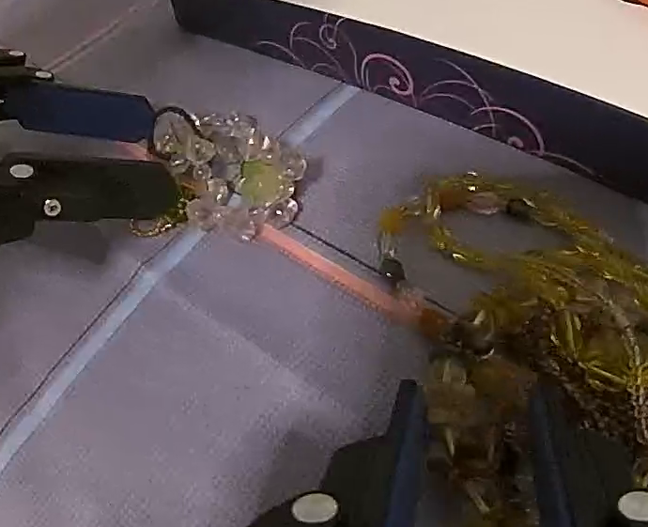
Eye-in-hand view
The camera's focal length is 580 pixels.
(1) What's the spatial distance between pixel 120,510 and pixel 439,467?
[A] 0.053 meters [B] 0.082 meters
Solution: B
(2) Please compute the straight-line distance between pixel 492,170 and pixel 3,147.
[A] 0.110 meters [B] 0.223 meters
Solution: B
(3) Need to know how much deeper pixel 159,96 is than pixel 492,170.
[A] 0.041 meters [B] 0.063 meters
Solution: B
